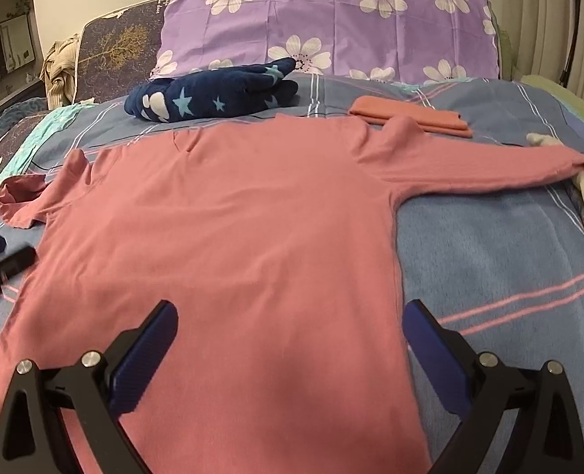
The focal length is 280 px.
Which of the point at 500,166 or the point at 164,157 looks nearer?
the point at 500,166

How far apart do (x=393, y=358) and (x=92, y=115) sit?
0.881 metres

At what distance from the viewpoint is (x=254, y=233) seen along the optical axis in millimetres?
230

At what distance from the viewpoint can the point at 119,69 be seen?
86.7 cm

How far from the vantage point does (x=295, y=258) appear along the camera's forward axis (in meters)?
0.208

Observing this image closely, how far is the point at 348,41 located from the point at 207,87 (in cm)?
70.9

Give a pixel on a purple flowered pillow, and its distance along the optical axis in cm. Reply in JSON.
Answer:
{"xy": [334, 15], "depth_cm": 77.0}

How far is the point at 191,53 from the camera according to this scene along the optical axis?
2.781 feet

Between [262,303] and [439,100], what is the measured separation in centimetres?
69.6

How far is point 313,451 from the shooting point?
0.115 m

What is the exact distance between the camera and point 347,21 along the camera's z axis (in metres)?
0.774

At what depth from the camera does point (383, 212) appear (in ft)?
0.760

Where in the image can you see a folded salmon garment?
[414,116]

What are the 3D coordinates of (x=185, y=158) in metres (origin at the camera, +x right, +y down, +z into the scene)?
(-0.135, -0.098, 0.321)

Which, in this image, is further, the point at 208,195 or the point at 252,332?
the point at 208,195

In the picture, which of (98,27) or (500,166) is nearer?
(500,166)

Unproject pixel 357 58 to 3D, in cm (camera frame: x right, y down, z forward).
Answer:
(24.0, -63.8, 81.9)

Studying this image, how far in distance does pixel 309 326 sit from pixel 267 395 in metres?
0.052

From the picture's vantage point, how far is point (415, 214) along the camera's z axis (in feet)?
0.769
